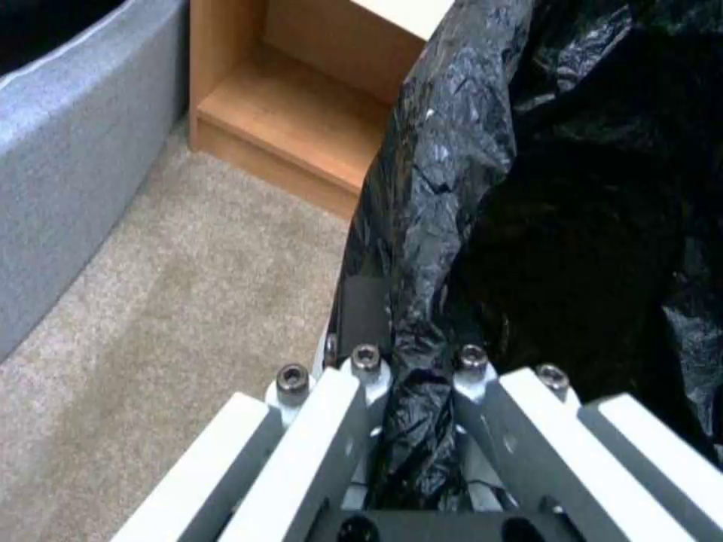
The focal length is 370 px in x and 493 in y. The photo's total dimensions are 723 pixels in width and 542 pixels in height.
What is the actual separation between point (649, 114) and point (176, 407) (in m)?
0.453

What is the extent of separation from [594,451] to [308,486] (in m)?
0.050

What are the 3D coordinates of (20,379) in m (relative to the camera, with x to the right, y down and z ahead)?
(-0.352, 0.084, 0.379)

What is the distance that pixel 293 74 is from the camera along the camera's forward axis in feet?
2.607

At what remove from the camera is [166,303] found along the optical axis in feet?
1.575

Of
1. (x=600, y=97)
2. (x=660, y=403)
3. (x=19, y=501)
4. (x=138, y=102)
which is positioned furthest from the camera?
(x=138, y=102)

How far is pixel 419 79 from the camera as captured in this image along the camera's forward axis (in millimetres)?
126

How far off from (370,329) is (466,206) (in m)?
0.040

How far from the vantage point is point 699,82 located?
0.166 meters

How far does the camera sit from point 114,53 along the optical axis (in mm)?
435

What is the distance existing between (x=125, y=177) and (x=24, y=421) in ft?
0.842

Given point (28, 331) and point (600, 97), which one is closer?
point (600, 97)

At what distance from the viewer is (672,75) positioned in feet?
0.545

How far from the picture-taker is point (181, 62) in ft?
2.010

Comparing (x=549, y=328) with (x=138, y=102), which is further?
(x=138, y=102)

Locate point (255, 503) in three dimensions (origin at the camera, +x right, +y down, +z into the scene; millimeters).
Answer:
(-17, 29, 61)

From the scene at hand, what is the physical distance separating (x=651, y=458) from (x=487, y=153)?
0.071m

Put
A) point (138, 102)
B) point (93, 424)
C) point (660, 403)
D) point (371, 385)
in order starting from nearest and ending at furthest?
1. point (371, 385)
2. point (660, 403)
3. point (93, 424)
4. point (138, 102)

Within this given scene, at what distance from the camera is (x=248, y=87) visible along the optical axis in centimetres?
70.6

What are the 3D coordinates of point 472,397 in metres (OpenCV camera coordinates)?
(0.027, 0.023, 0.090)

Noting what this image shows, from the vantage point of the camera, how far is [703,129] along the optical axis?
7.11 inches

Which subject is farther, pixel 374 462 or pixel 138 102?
pixel 138 102

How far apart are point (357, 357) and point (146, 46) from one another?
0.536m
